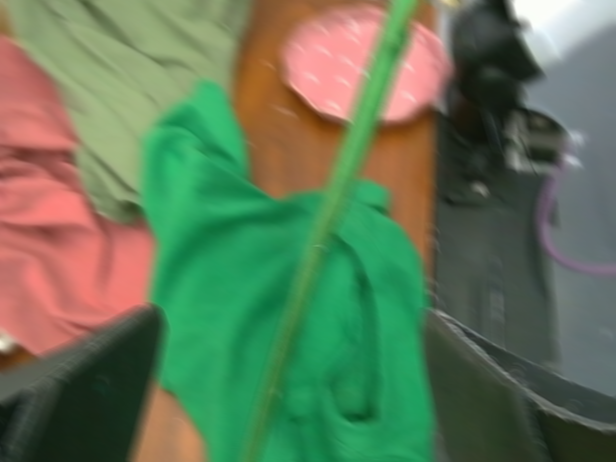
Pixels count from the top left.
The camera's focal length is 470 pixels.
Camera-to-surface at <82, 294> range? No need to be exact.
41 centimeters.
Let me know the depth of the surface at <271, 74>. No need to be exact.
59 centimeters.
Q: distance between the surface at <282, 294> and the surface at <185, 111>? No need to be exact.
20 centimeters.
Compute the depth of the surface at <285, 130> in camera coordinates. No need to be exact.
55 centimeters.
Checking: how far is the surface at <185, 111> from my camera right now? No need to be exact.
46 centimeters.
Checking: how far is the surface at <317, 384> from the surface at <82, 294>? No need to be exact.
22 centimeters.
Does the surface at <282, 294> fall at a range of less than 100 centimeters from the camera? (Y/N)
Y.
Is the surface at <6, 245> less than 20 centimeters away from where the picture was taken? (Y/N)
N.
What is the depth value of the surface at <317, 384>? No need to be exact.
39 centimeters.
